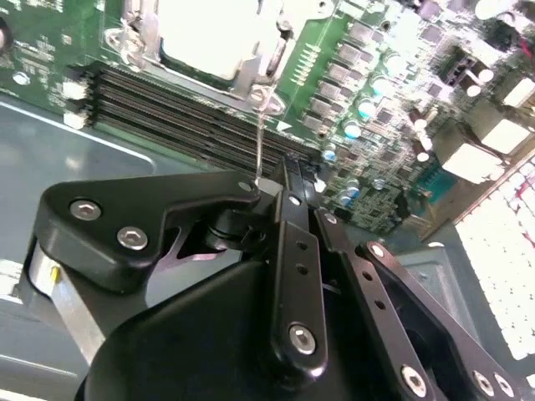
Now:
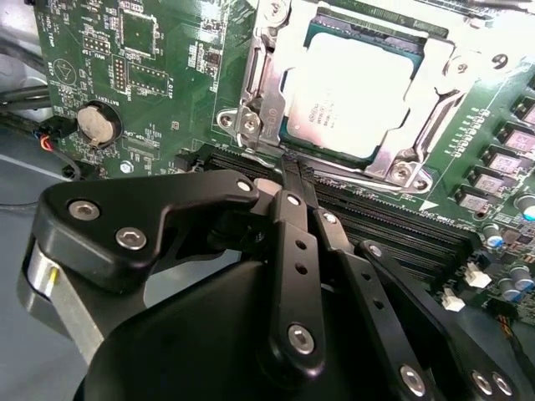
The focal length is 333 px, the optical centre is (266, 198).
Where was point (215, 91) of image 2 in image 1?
[102, 10]
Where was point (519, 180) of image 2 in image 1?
[345, 107]
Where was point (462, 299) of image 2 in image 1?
hidden
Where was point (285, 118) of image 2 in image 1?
[161, 39]
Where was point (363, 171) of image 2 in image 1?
[229, 93]
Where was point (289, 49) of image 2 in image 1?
out of view
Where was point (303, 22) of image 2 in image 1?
out of view
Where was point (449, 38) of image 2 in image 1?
out of view
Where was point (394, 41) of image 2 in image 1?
out of view
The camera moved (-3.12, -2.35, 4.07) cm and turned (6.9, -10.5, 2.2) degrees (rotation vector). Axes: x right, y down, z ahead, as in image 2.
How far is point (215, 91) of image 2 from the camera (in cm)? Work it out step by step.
Same point in image 1: (102, 10)
Lens distortion: small
Corrected for the turn = (102, 10) rotated by (-6.9, 10.5, -2.2) degrees = (173, 75)
Shift in x = 173 − 215 = -42 px
Pixels from centre = 173 − 266 = -93 px
Depth = (focal length × move right − pixels from centre × move ahead) / shift = (333 × (-3.12) − (-93) × 4.07) / (-42) = (-1038.96 − (-378.51)) / (-42) = -660.45 / (-42) = 15.7 cm
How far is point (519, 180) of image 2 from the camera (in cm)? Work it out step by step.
Same point in image 1: (345, 107)
Lens distortion: small
Corrected for the turn = (345, 107) rotated by (-6.9, 10.5, -2.2) degrees = (407, 141)
Shift in x = 407 − 519 = -112 px
Pixels from centre = 407 − 266 = 141 px
Depth = (focal length × move right − pixels from centre × move ahead) / shift = (333 × (-3.12) − 141 × 4.07) / (-112) = (-1038.96 − 573.87) / (-112) = -1612.83 / (-112) = 14.4 cm
